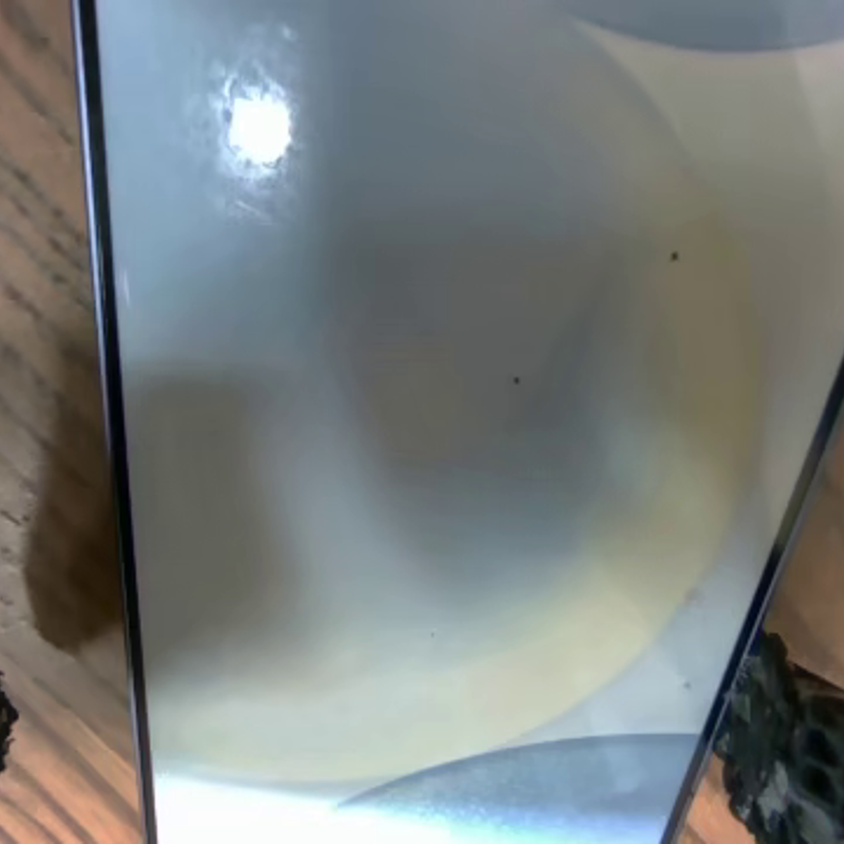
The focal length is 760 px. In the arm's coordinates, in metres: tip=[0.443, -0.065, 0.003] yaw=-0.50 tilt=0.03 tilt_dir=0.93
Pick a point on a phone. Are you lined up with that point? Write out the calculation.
Phone: at (376, 763)
Spot straight below the gripper: (369, 647)
Gap right in the image ≈ 0.001 m
Gap up in the image ≈ -0.021 m
Image right, in the arm's axes = (cos(yaw), sin(yaw)) = (cos(-0.50), sin(-0.50)) = (0.878, -0.479)
Image up, in the arm's axes = (-sin(yaw), cos(yaw)) = (0.479, 0.878)
Move = gap right · image right + gap up · image up = 0.001 · (0.878, -0.479) + (-0.021) · (0.479, 0.878) = (-0.009, -0.019) m
Goal = tip + move = (0.443, -0.065) + (-0.009, -0.019) = (0.434, -0.084) m
Distance to move = √((-0.009)² + (-0.019)²) = 0.021 m
Lined up (within 0.02 m)? 0.021 ≥ 0.02, so no
